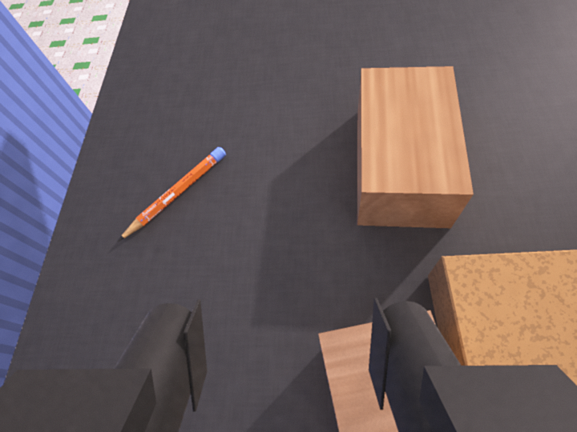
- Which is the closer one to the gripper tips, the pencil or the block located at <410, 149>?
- The block is nearest.
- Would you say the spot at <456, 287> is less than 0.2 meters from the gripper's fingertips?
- yes
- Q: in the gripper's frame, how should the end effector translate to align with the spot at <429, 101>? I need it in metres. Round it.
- 0.08 meters to the right and 0.06 meters up.
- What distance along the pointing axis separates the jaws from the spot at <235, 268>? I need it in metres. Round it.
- The spot at <235, 268>: 0.11 meters.
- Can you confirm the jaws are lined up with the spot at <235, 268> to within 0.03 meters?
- no
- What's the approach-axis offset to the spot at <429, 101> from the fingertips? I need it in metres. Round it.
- It's 0.13 meters.
